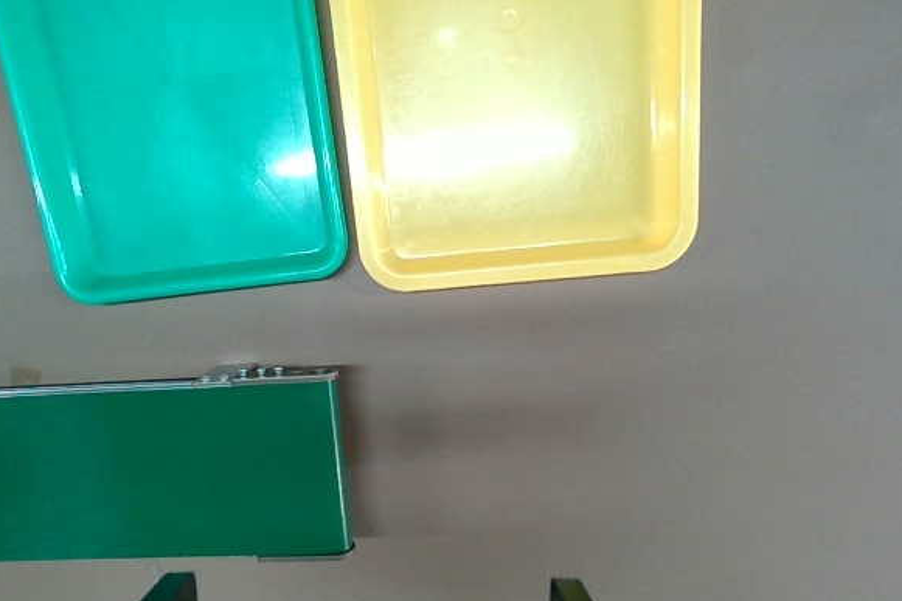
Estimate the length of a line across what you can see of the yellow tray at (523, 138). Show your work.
True size ≈ 26.6 cm
Opposite edges: (348, 145), (699, 145)
Apparent size = 699 − 348 = 351 px
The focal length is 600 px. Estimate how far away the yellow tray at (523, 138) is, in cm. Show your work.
Depth = focal length × true size ÷ apparent size = 600 × 26.6 ÷ 351 = 45.5 cm
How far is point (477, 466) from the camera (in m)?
0.551
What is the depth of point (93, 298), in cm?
51.0
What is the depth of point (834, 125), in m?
0.463
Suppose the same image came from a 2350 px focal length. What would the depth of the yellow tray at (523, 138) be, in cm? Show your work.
Depth = focal length × true size ÷ apparent size = 2350 × 26.6 ÷ 351 = 178.1 cm
